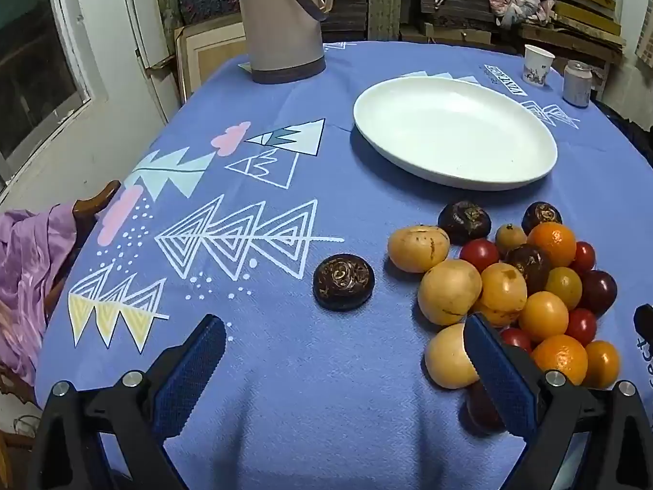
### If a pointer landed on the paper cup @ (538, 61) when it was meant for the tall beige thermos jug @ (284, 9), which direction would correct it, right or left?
left

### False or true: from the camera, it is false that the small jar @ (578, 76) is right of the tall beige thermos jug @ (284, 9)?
false

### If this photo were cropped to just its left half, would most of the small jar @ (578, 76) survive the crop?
no

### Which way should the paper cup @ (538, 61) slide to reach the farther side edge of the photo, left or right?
left

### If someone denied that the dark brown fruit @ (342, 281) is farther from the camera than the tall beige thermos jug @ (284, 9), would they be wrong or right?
right

